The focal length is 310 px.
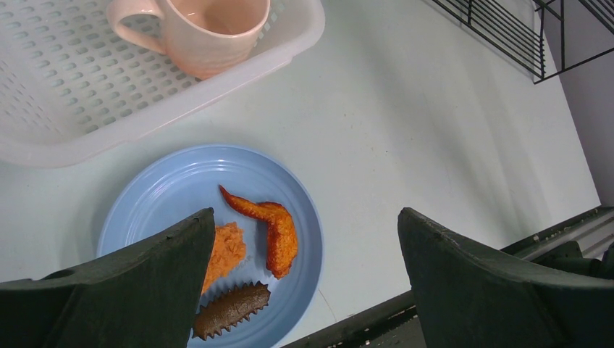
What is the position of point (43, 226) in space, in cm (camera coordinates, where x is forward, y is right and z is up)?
(24.8, -21.5, -4.2)

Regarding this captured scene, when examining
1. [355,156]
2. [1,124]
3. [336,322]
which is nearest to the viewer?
[1,124]

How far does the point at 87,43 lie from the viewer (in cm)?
28.4

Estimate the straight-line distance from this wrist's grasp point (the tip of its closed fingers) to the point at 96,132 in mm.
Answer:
141

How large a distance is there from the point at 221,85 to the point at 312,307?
0.24 meters

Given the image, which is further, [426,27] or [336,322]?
[426,27]

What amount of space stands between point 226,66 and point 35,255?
0.723ft

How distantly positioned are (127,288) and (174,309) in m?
0.03

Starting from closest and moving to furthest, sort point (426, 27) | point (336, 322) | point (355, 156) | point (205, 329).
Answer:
point (205, 329) < point (336, 322) < point (355, 156) < point (426, 27)

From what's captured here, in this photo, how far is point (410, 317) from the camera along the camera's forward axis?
38.7cm

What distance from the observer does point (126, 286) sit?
3.01 inches

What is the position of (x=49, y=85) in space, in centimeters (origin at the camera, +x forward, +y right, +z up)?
(26.5, -22.3, 7.7)

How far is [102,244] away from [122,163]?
77 mm

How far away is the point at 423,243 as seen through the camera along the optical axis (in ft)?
0.38

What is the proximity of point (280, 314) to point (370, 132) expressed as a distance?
247mm

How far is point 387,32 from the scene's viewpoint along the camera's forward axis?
1.520ft

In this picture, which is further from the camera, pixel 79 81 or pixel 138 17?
pixel 138 17

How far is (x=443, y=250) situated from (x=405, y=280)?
326mm

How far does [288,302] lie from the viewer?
1.007 feet

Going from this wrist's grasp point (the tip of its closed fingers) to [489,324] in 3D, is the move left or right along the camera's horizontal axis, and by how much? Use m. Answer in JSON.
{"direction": "right", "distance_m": 0.045}

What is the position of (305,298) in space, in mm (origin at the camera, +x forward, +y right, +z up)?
(308, -3, -122)

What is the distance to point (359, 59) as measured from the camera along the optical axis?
43.0 centimetres

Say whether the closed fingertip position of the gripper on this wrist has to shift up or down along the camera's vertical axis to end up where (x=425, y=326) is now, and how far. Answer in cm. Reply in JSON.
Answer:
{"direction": "down", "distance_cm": 3.7}

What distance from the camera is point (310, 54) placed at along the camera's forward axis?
1.300ft

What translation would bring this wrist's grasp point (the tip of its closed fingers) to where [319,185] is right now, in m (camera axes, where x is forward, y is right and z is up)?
(0.216, 0.014, 0.006)

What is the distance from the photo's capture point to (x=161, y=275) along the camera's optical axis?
0.309 ft
